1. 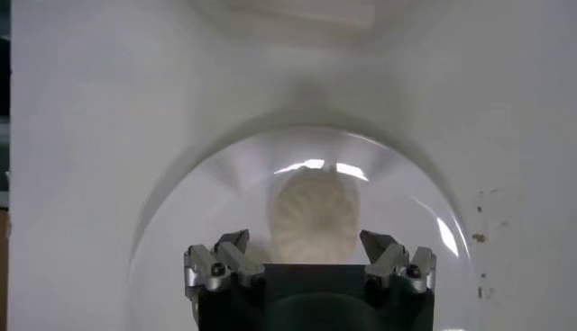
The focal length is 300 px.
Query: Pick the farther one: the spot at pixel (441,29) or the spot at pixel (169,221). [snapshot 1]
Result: the spot at pixel (441,29)
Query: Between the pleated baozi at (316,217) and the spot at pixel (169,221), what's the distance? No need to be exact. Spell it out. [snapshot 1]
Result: thirteen centimetres
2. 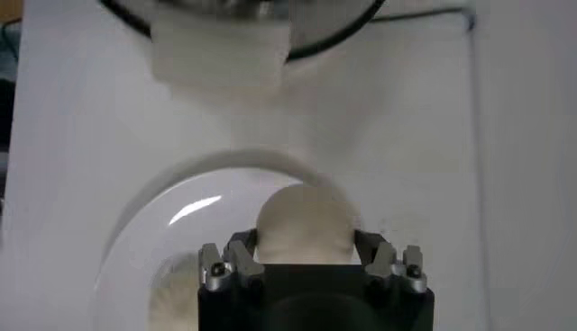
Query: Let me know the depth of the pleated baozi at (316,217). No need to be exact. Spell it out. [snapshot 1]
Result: twenty-seven centimetres
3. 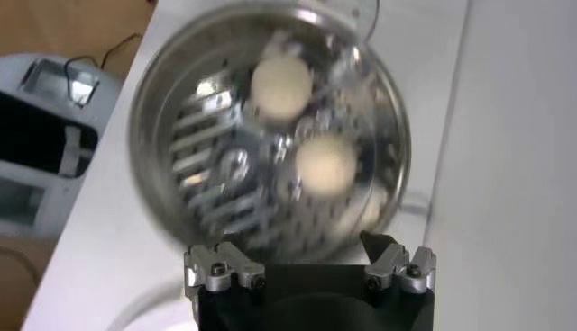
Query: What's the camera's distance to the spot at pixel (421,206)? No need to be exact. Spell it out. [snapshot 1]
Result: twenty-eight centimetres
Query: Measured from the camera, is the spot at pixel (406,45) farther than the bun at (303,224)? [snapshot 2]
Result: yep
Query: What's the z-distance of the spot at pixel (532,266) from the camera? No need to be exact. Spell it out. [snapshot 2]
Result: thirty-five centimetres
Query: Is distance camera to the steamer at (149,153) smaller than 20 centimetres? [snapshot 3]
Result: nope
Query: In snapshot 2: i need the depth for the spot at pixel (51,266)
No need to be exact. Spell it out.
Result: thirty-four centimetres
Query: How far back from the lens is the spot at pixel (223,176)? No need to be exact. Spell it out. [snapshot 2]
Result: thirty-seven centimetres
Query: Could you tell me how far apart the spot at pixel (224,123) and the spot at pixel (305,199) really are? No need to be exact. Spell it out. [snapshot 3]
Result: fourteen centimetres
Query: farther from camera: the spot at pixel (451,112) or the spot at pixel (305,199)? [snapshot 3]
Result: the spot at pixel (451,112)
